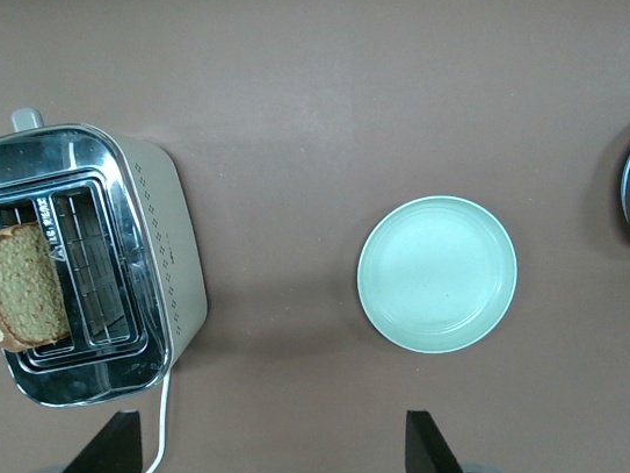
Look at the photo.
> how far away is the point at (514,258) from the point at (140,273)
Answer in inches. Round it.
17 inches
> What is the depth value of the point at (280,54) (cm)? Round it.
54 centimeters
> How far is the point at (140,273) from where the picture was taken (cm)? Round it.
39 centimeters
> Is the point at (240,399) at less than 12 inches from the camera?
No
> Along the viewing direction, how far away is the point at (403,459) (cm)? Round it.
61 centimeters
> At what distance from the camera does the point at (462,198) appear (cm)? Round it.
57 centimeters
